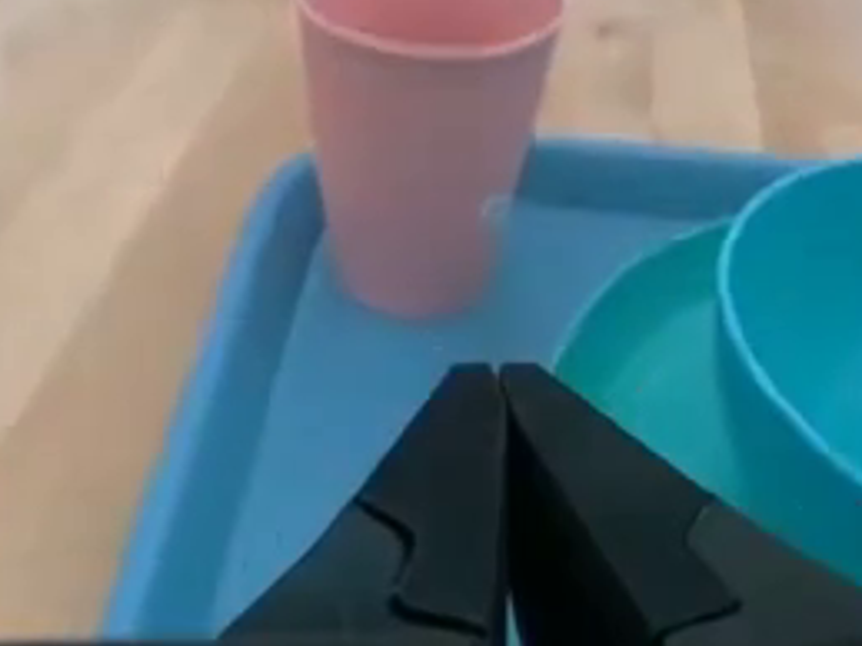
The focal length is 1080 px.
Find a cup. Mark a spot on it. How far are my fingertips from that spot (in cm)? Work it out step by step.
Where the fingertips would meet: at (484, 400), depth ≈ 11.0 cm
Cup: at (427, 118), depth ≈ 29.7 cm
Ahead = object depth - fingertip depth = 29.7 - 11.0 = 18.7 cm
Right of the fingertips ≈ 0.2 cm
Down from the fingertips ≈ -4.5 cm
Total distance = √(ahead² + right² + down²) = √(18.7² + 0.2² + (-4.5)²) = 19.2 cm
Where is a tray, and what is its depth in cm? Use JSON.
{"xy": [277, 384], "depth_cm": 32.4}
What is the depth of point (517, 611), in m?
0.092
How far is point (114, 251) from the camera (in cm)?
37.6
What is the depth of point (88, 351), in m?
0.337
